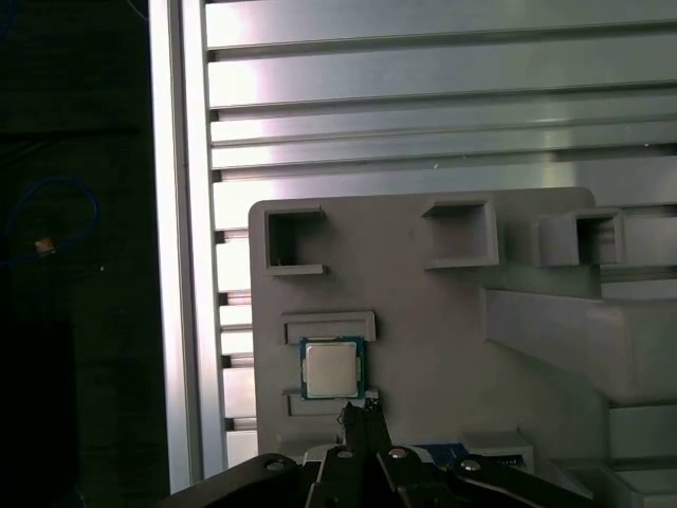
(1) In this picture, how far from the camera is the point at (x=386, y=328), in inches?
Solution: 10.2 inches
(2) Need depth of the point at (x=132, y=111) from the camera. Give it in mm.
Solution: 1137 millimeters
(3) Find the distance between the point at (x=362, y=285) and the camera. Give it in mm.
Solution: 260 millimeters
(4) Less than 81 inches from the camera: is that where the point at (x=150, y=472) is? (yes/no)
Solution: Yes
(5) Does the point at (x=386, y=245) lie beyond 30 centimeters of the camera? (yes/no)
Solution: No
